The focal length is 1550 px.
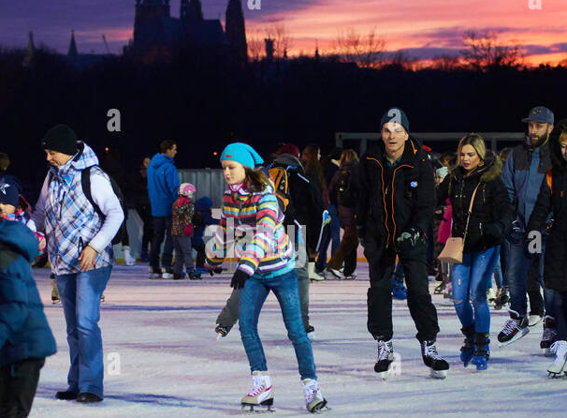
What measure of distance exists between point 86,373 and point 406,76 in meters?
71.5

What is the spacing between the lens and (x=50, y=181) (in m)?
9.14

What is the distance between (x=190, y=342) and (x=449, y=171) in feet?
16.5

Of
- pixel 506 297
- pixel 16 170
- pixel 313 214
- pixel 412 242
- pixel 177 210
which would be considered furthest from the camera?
pixel 16 170

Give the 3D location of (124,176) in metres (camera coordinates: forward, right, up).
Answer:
(23.56, -2.41, 0.49)

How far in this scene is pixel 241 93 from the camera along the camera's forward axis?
78864mm

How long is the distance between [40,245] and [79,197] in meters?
2.16

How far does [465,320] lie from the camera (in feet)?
36.0

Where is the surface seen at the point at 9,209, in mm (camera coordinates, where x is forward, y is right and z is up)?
(6445, -1141, -2)

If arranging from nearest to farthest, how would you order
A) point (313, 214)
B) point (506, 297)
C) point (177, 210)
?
point (313, 214) → point (506, 297) → point (177, 210)

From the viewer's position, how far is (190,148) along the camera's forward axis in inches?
3021

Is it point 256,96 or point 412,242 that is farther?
point 256,96

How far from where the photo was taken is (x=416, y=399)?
30.3 ft

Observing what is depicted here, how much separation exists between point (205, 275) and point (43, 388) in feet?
39.8

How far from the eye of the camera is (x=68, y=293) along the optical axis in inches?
358

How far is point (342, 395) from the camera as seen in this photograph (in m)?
9.45

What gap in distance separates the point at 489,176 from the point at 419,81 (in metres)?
68.2

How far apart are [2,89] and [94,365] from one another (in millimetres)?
71903

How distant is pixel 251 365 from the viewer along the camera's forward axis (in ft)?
28.6

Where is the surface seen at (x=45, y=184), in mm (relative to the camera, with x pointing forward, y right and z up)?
(9416, -1448, 151)

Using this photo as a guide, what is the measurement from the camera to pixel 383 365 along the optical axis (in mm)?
10248

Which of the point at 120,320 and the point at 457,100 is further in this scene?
the point at 457,100

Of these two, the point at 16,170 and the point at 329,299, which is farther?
the point at 16,170
